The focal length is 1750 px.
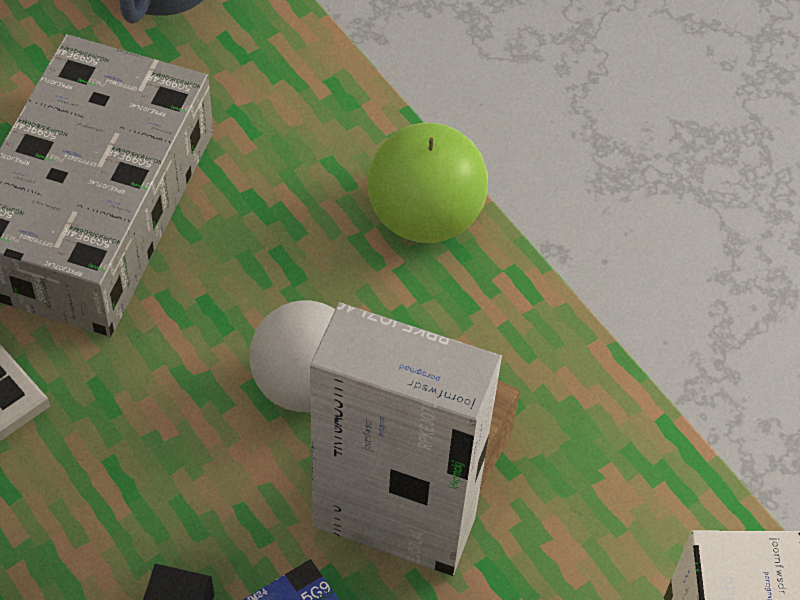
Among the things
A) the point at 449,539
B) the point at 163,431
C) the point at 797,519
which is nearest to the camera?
the point at 449,539

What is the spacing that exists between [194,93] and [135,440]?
0.226 meters

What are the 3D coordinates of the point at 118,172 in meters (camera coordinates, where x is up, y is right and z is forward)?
(0.078, -0.173, 1.073)

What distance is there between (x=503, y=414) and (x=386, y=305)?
0.138 meters

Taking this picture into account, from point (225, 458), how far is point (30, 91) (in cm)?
31.2

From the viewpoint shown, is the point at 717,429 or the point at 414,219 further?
the point at 717,429

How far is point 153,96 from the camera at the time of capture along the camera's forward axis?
1.106m

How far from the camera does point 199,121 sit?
3.705 ft

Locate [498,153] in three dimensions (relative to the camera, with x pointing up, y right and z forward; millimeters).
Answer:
(180, 121, 2141)

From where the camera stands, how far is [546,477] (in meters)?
1.040

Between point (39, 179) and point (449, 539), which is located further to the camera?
point (39, 179)

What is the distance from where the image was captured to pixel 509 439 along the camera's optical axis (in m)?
1.053

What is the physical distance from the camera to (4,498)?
1.021 m

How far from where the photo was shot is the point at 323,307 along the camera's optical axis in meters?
1.029

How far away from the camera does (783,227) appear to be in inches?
82.55

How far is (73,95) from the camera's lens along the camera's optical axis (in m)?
1.104

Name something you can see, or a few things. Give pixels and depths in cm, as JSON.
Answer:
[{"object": "box", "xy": [95, 179], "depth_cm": 107.0}]

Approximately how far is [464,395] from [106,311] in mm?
295
